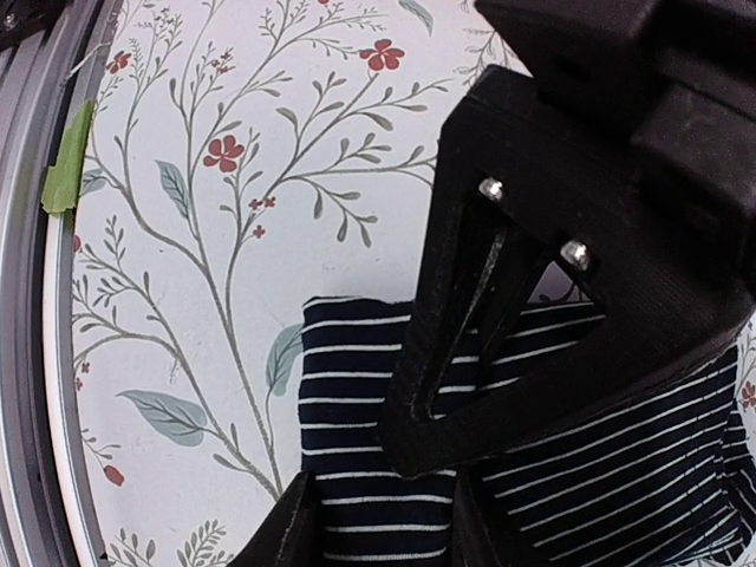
Going by the photo, to move the dark striped underwear roll near (646, 484) to where the floral table cover near (261, 154) is, would you go right or left? Answer: Left
The floral table cover near (261, 154) won't move. To reach it, does the dark striped underwear roll near (646, 484) go up or down in the image? Answer: Up
